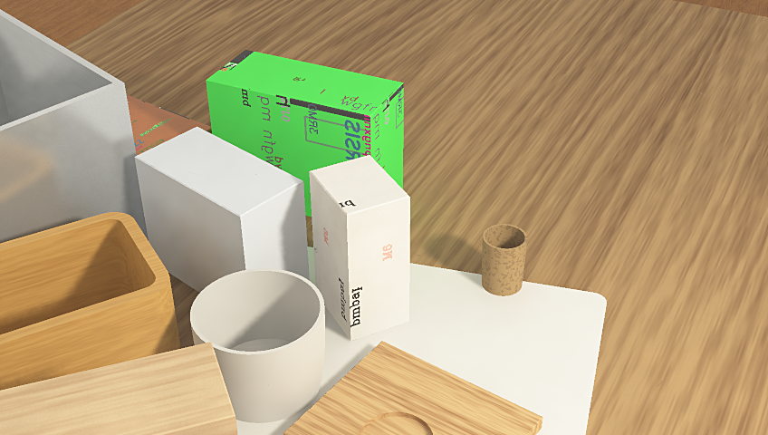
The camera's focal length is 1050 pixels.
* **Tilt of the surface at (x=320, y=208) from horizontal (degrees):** 90 deg
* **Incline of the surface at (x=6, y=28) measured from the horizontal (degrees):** 90 deg
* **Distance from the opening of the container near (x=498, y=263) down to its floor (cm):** 3.5 cm
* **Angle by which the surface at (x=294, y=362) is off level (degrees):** 89 deg
